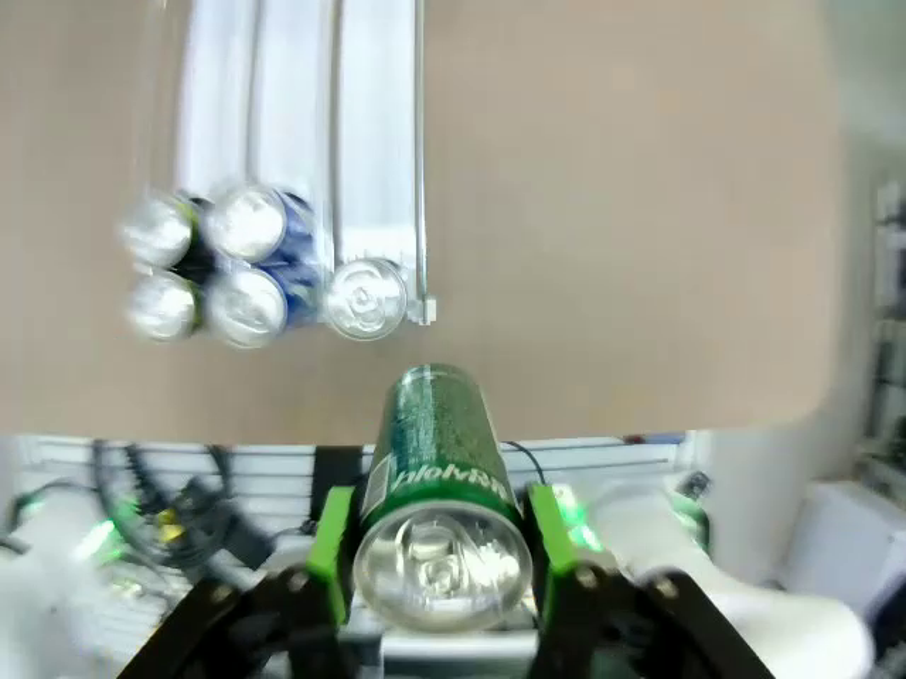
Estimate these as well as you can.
Prompt: Give the depth of the can at x=365, y=297 relative to the camera.
(a) 0.309 m (b) 0.626 m
Response: (a) 0.309 m

Prompt: Can you estimate how wide the can at x=365, y=297 actually is?
(a) 0.035 m (b) 0.025 m (c) 0.051 m
Response: (c) 0.051 m

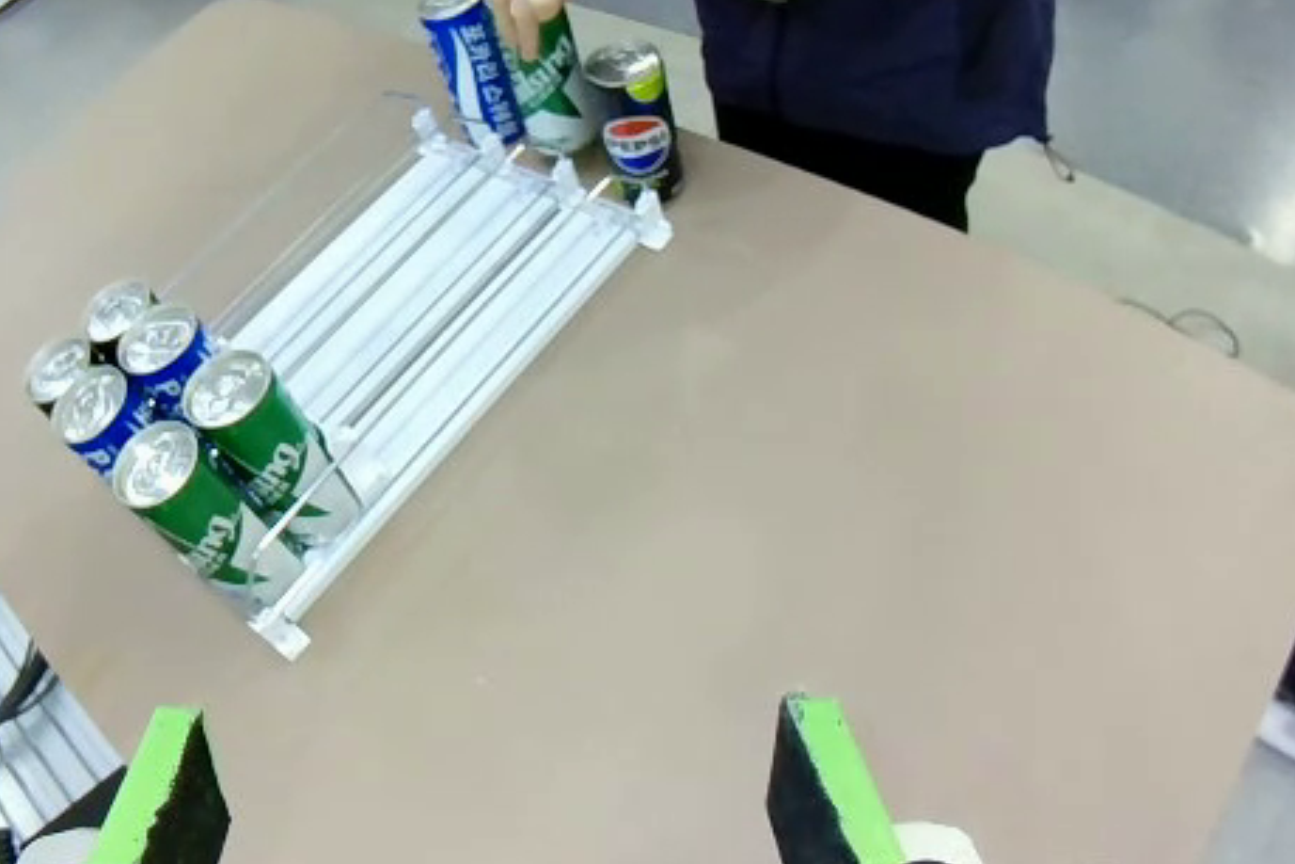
Prompt: Give the depth of the green can at x=238, y=402 relative to the camera.
(a) 0.517 m (b) 0.830 m (c) 1.332 m
Response: (a) 0.517 m

Prompt: Can you estimate how wide the green can at x=238, y=402 actually is?
(a) 0.049 m (b) 0.024 m (c) 0.103 m (d) 0.011 m
Response: (a) 0.049 m

